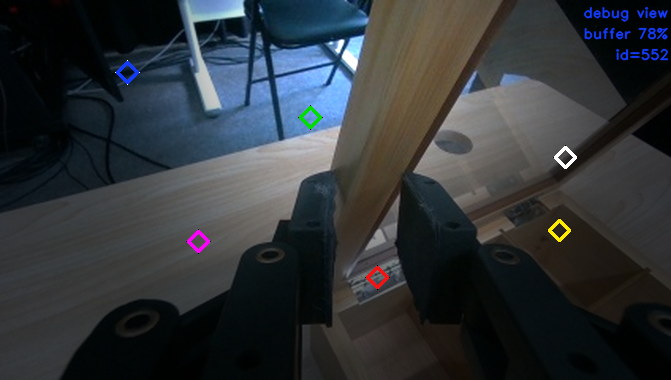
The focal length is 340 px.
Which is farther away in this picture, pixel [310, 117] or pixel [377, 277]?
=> Pixel [310, 117]
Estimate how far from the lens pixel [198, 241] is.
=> 31.7 cm
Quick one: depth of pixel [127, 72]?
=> 163.1 cm
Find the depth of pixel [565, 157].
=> 24.8 cm
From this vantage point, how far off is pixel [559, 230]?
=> 28.1 cm
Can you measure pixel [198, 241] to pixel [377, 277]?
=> 18.2 cm
